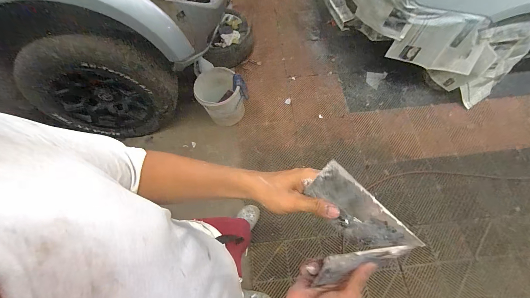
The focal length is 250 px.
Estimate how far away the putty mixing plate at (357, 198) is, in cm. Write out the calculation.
Edge pixels: (330, 161), (422, 246)
Actual span ≈ 16.8 cm
Apparent span = √((422 − 330)² + (246 − 161)²) = 125 px
Depth = focal length × actual span ÷ apparent span = 250 × 16.8 ÷ 125 = 33.6 cm
